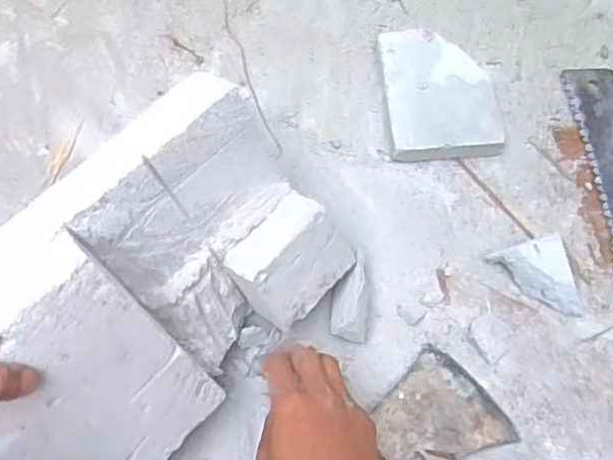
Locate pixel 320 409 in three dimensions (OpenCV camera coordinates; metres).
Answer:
(0.010, 0.131, 0.479)

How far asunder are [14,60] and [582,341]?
0.674 metres

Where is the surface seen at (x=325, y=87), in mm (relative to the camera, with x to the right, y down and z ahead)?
(21, -160, 737)

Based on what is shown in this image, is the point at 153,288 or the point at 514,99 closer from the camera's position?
the point at 153,288

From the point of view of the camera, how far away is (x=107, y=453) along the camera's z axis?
0.496 meters

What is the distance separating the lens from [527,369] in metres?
0.610

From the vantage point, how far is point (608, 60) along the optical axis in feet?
2.453

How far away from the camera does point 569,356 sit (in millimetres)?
615

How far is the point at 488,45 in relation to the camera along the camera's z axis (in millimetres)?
757

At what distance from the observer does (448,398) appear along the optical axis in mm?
590

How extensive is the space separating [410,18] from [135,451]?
55.2cm

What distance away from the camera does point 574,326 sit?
2.034ft

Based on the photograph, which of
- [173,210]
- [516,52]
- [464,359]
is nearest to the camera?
[173,210]

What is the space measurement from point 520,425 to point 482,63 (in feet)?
1.314

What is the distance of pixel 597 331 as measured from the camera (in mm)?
621

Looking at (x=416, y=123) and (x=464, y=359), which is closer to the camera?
(x=464, y=359)

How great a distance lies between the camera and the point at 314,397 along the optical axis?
482 mm

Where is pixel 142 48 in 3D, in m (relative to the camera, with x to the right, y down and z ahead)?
(-0.186, -0.206, 0.757)

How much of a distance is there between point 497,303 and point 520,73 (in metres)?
0.278

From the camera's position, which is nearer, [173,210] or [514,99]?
[173,210]

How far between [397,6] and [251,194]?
36.0 centimetres

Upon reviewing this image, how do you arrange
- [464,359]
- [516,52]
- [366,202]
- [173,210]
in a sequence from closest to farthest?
[173,210]
[464,359]
[366,202]
[516,52]

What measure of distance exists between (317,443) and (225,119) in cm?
24.9
